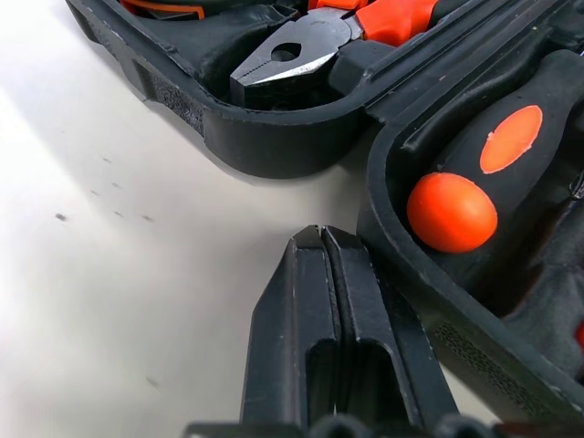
How much more distant from the viewpoint is the surface at x=276, y=15 than the surface at x=161, y=303?
2.3 cm.
Estimate depth: the surface at x=126, y=340.
8.5 cm.
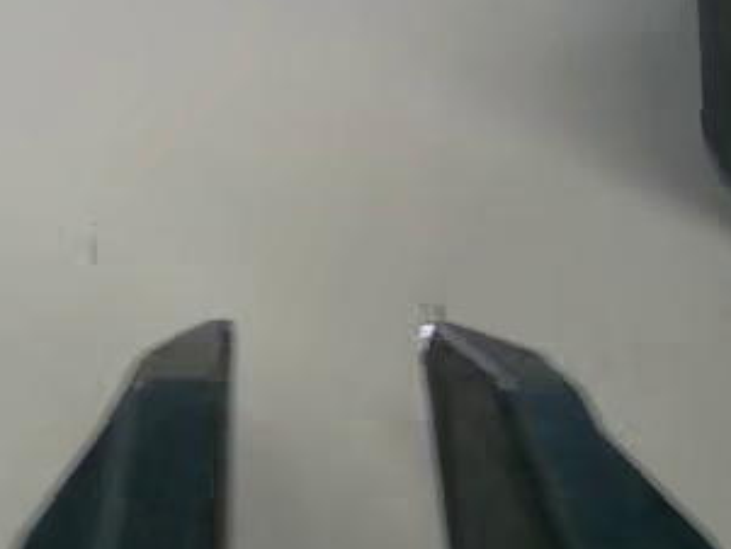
Estimate depth: the surface at x=183, y=428.
7.1 cm.
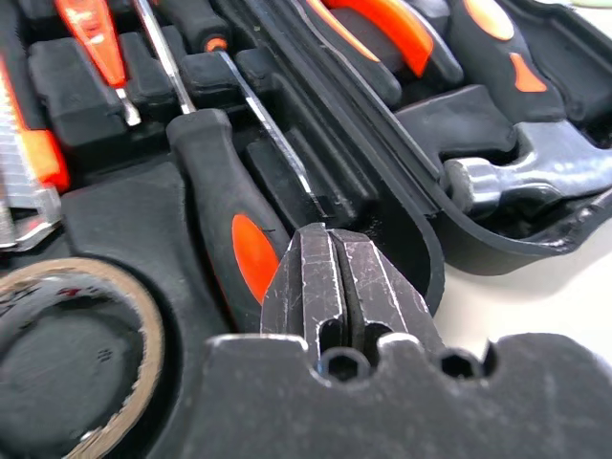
Estimate depth: the surface at x=115, y=44.
15.4 cm.
